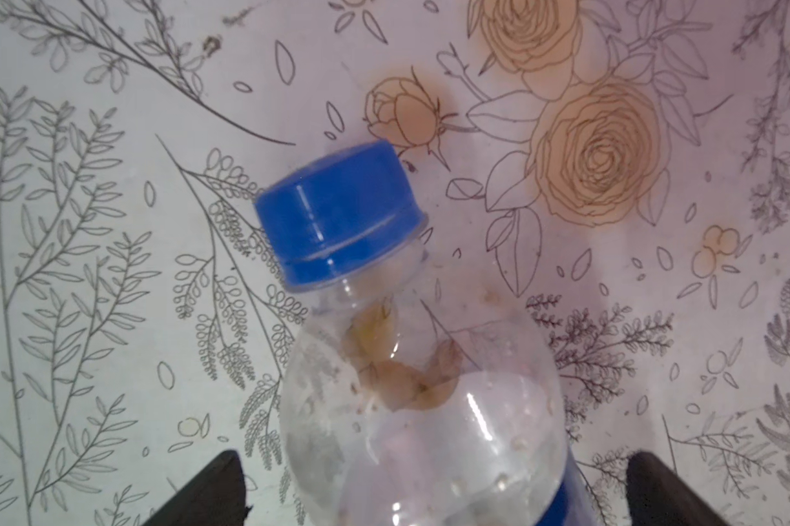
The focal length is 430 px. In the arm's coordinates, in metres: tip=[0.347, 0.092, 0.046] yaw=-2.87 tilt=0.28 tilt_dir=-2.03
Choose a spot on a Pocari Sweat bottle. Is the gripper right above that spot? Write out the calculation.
Pocari Sweat bottle: pixel (436, 475)
Going straight down, the gripper lands at: (435, 479)
Error right in the image ≈ -0.002 m
Error up in the image ≈ 0.011 m
Image right, in the arm's axes = (cos(yaw), sin(yaw)) = (cos(-2.87), sin(-2.87)) = (-0.963, -0.268)
Image up, in the arm's axes = (-sin(yaw), cos(yaw)) = (0.268, -0.963)
Move = error right × image right + error up × image up = -0.002 × (-0.963, -0.268) + 0.011 × (0.268, -0.963) = (0.005, -0.010) m
New position = tip + move = (0.347, 0.092) + (0.005, -0.010) = (0.352, 0.082) m
Length of the move = √(0.005² + (-0.010)²) = 0.011 m
Lined up (within 0.02 m)? 0.011 < 0.02, so yes
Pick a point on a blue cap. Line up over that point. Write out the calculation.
Blue cap: pixel (337, 212)
Going straight down, the gripper lands at: (435, 479)
Error right in the image ≈ -0.018 m
Error up in the image ≈ 0.056 m
Image right, in the arm's axes = (cos(yaw), sin(yaw)) = (cos(-2.87), sin(-2.87)) = (-0.963, -0.268)
Image up, in the arm's axes = (-sin(yaw), cos(yaw)) = (0.268, -0.963)
Move = error right × image right + error up × image up = -0.018 × (-0.963, -0.268) + 0.056 × (0.268, -0.963) = (0.032, -0.049) m
New position = tip + move = (0.347, 0.092) + (0.032, -0.049) = (0.379, 0.043) m
Length of the move = √(0.032² + (-0.049)²) = 0.059 m
Lined up before the move (within 0.02 m)? 0.059 ≥ 0.02, so no
